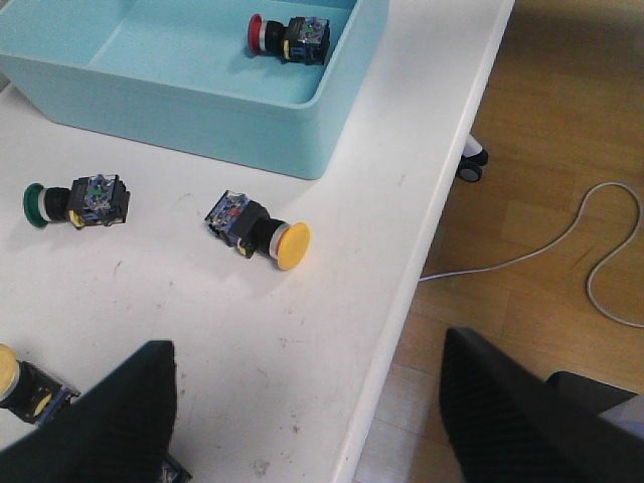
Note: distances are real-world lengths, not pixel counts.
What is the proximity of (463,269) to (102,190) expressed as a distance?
3.341 ft

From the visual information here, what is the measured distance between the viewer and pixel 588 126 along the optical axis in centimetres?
144.8

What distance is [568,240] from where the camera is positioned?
127.0cm

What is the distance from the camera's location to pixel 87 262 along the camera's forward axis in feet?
1.35

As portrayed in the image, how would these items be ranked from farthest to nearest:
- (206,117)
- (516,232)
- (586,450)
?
1. (516,232)
2. (206,117)
3. (586,450)

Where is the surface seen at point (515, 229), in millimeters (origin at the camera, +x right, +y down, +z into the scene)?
(509, 27, 1307)

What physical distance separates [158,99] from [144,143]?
3.71 inches

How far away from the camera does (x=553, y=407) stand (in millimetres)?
77

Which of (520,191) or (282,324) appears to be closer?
(282,324)

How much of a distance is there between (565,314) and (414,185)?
938mm

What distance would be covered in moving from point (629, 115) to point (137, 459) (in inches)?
66.32

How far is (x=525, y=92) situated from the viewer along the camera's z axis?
1531 millimetres

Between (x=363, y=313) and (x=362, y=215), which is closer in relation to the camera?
(x=363, y=313)

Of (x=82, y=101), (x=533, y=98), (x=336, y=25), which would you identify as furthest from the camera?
(x=533, y=98)

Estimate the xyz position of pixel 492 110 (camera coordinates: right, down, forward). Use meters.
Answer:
(0.518, -0.333, 1.512)

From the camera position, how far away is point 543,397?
8.0 centimetres

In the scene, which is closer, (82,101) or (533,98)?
(82,101)

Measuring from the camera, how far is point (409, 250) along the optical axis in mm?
386

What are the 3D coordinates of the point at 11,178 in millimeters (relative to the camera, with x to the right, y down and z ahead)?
(-291, -38, 465)

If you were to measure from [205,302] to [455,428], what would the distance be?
30.4 centimetres

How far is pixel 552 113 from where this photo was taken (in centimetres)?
148.3

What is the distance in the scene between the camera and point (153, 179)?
0.45 metres

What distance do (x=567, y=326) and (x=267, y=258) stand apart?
100.0 cm
